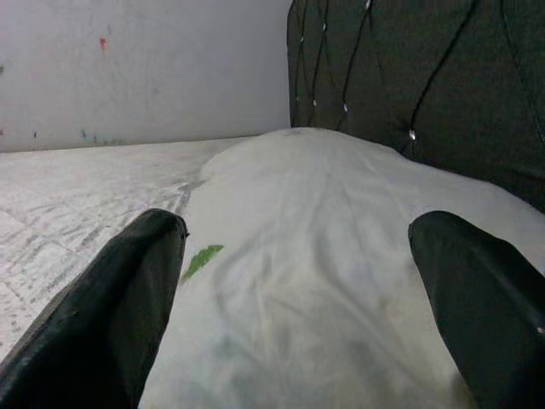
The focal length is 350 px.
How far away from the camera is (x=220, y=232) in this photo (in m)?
0.30

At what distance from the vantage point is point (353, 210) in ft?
0.85

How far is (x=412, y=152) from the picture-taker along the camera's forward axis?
463mm

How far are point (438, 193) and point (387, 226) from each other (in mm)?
61

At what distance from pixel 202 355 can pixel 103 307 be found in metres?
0.17

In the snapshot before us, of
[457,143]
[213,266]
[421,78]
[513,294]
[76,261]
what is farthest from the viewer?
[76,261]

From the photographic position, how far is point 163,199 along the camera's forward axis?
0.77 metres

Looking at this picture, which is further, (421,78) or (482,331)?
(421,78)

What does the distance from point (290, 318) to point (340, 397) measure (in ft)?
0.16

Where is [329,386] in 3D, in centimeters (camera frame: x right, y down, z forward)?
(3.1, 10.2, 19.1)

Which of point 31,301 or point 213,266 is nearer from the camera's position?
point 213,266

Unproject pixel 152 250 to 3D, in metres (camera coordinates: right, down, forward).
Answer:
(-0.026, 0.011, 0.075)

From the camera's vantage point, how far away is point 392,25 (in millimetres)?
487

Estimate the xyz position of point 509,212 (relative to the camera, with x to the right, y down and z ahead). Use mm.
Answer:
(168, 8, 246)

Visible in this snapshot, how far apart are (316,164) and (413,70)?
0.713 feet

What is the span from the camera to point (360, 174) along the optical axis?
0.31 meters

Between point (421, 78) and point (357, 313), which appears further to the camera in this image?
point (421, 78)

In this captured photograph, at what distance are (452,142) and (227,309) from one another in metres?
0.30

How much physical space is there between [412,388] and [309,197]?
151 millimetres

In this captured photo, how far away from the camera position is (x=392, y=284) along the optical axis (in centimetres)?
20.6

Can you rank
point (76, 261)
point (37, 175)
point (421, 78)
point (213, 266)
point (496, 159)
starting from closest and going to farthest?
1. point (213, 266)
2. point (496, 159)
3. point (421, 78)
4. point (76, 261)
5. point (37, 175)

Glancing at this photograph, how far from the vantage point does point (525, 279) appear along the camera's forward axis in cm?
6.5

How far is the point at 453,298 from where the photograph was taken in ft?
0.27
